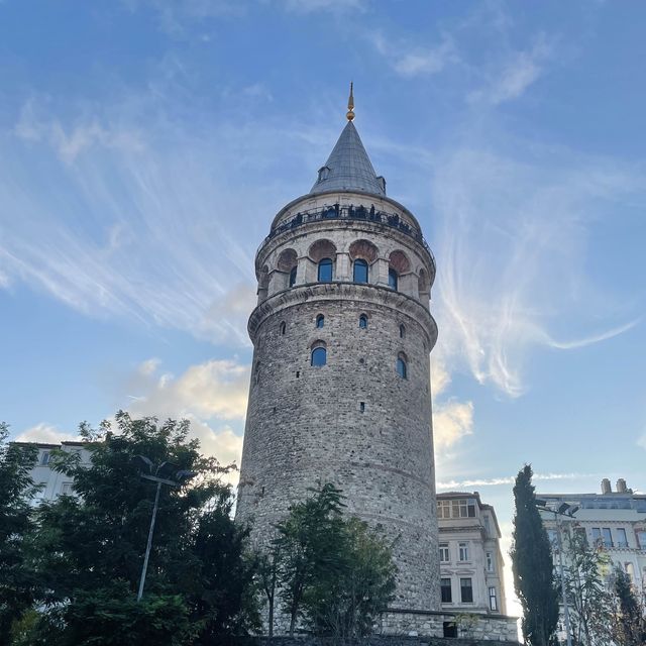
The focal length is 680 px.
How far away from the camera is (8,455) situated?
20484 millimetres

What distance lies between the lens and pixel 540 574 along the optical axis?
26.2 m

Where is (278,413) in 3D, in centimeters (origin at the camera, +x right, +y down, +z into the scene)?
(-189, 381, 2856)

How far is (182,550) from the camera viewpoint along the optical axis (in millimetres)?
20031

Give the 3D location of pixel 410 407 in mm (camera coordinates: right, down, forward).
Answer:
(3792, 3660, 29438)

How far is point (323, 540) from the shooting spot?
2011cm

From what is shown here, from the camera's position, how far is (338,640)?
19.3 m

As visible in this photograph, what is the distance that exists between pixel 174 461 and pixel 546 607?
14938mm

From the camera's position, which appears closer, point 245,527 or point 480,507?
point 245,527

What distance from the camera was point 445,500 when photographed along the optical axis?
153 ft

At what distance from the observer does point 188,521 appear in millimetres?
21531

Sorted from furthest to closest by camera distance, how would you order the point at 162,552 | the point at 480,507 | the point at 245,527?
the point at 480,507, the point at 245,527, the point at 162,552

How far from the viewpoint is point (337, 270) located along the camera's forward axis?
31.4 metres

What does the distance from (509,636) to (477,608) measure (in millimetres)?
20534

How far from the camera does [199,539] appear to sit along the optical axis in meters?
21.0

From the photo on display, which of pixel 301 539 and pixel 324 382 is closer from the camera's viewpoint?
pixel 301 539

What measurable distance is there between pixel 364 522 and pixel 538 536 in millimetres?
7654

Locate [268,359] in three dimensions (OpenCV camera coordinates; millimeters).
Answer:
(-2430, 1658, 30500)

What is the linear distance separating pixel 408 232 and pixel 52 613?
22776 mm

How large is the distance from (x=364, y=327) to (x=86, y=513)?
14498 mm

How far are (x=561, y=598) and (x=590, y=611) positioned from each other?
6.09 ft

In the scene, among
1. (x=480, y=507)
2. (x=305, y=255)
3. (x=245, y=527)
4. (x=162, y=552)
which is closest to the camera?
(x=162, y=552)

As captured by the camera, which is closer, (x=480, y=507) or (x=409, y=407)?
(x=409, y=407)
